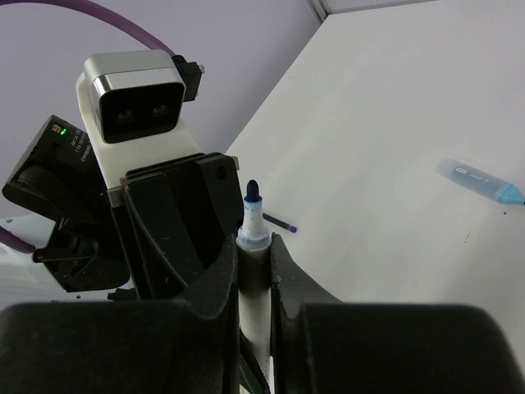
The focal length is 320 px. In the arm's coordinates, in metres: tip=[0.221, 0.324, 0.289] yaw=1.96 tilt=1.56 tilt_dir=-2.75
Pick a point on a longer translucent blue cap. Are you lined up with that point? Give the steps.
Longer translucent blue cap: at (480, 180)
Spot straight below the gripper: (416, 359)
Offset right in the picture ≈ 0.128 m
Offset up in the picture ≈ 0.166 m
Picture right, in the arm's axes = (cos(yaw), sin(yaw)) = (cos(1.96), sin(1.96)) = (-0.379, 0.925)
Picture up, in the arm's axes = (-sin(yaw), cos(yaw)) = (-0.925, -0.379)
Move = offset right × picture right + offset up × picture up = 0.128 × (-0.379, 0.925) + 0.166 × (-0.925, -0.379) = (-0.202, 0.055) m
New position = tip + move = (0.221, 0.324) + (-0.202, 0.055) = (0.019, 0.379) m
Distance to move = √((-0.202)² + 0.055²) = 0.209 m
Lined up (within 0.02 m)? 0.209 ≥ 0.02, so no
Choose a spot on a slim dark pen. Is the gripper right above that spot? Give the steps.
Slim dark pen: at (279, 222)
Spot straight below the gripper: (416, 359)
Offset right in the picture ≈ -0.148 m
Offset up in the picture ≈ 0.228 m
Picture right, in the arm's axes = (cos(yaw), sin(yaw)) = (cos(1.96), sin(1.96)) = (-0.379, 0.925)
Picture up, in the arm's axes = (-sin(yaw), cos(yaw)) = (-0.925, -0.379)
Move = offset right × picture right + offset up × picture up = -0.148 × (-0.379, 0.925) + 0.228 × (-0.925, -0.379) = (-0.155, -0.223) m
New position = tip + move = (0.221, 0.324) + (-0.155, -0.223) = (0.066, 0.101) m
Distance to move = √((-0.155)² + (-0.223)²) = 0.272 m
Lined up (within 0.02 m)? 0.272 ≥ 0.02, so no
